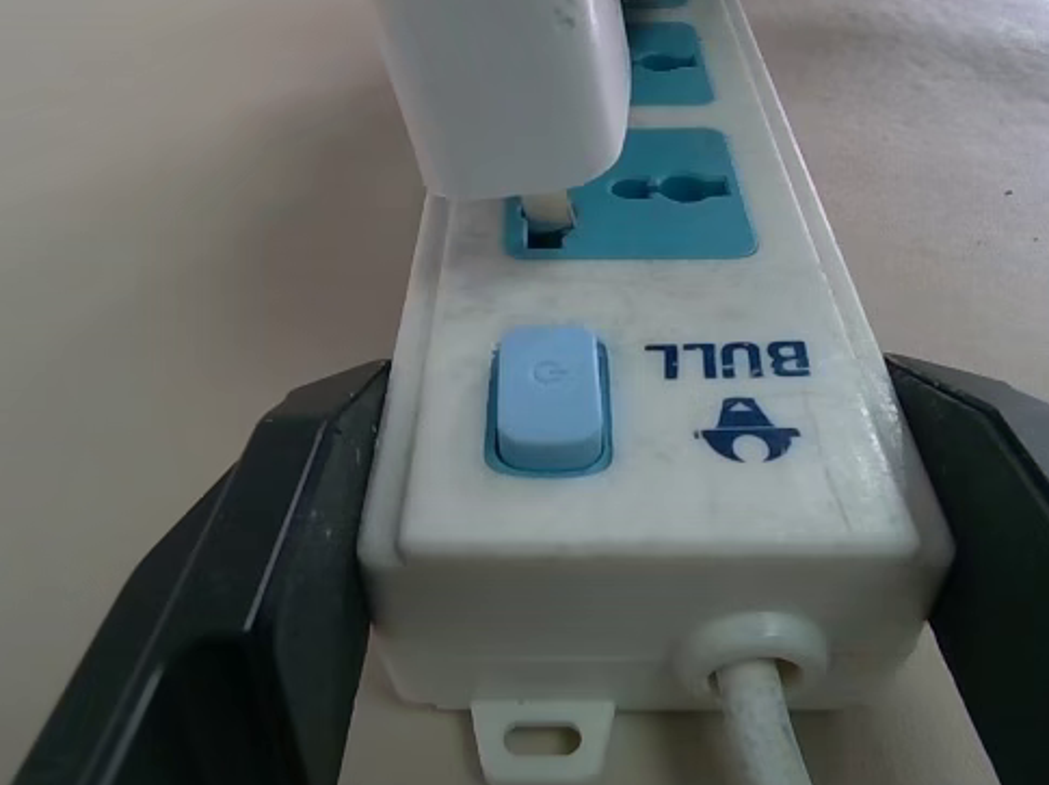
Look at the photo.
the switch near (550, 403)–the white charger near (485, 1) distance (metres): 0.040
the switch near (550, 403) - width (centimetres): 1.2
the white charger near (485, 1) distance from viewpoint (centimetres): 8.3
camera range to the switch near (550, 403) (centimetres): 8.7
